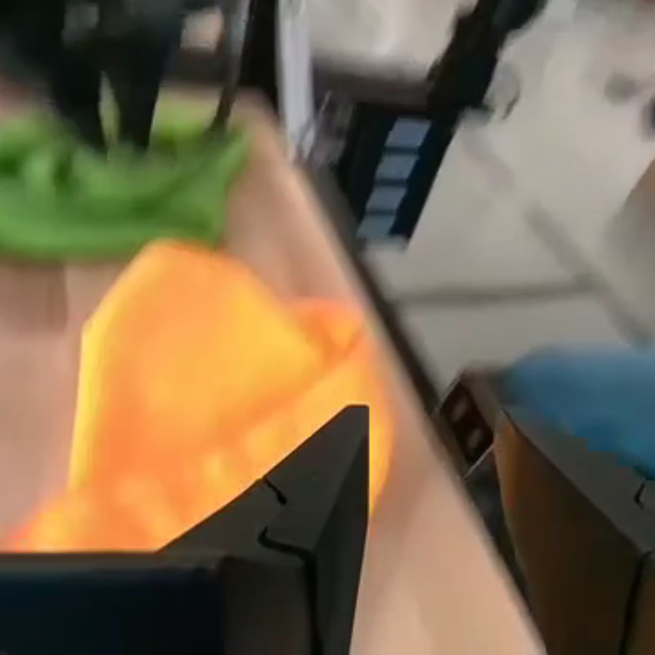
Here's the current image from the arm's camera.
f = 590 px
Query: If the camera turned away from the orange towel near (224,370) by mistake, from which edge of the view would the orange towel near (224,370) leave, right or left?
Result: left
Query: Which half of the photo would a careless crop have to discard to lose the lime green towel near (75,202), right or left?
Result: left
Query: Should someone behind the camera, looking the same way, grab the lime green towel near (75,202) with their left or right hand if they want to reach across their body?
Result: right
